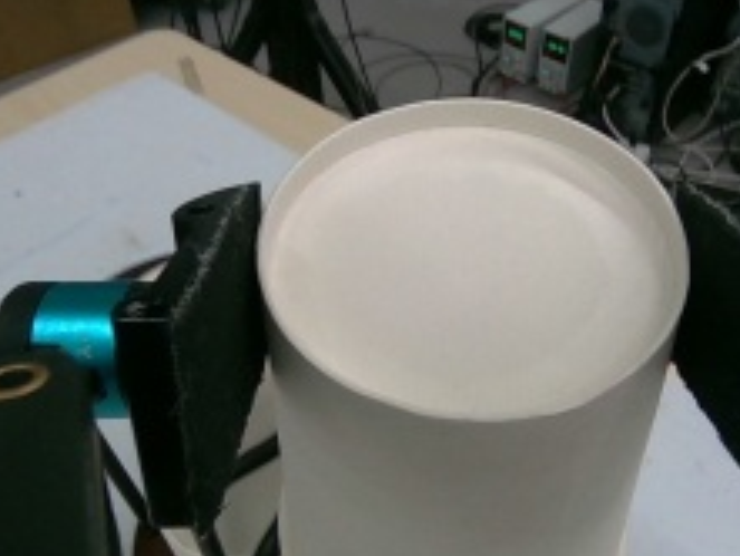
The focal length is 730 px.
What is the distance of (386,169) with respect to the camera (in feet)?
0.36

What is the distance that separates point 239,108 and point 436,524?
53.7cm

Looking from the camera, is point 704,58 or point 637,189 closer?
point 637,189

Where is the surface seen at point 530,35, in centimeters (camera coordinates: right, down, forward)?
(37.0, -55.5, 164.3)

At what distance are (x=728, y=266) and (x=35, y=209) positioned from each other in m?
0.48

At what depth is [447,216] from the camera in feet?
0.34

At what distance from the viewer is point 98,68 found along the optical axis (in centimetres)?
64.1

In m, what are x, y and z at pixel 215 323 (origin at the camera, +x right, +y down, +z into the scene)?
(-0.018, 0.005, 0.085)

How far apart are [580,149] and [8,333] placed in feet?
0.27

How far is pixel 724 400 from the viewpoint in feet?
0.29

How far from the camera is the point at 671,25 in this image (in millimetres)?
1371

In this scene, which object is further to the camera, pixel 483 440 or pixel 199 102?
pixel 199 102

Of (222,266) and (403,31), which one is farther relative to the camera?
(403,31)

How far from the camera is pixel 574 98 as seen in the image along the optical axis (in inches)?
65.79

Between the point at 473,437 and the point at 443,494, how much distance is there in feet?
0.04

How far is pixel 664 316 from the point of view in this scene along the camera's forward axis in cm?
8.9

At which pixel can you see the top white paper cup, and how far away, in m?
[460, 363], 0.085 m

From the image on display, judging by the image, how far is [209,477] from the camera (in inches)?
3.31
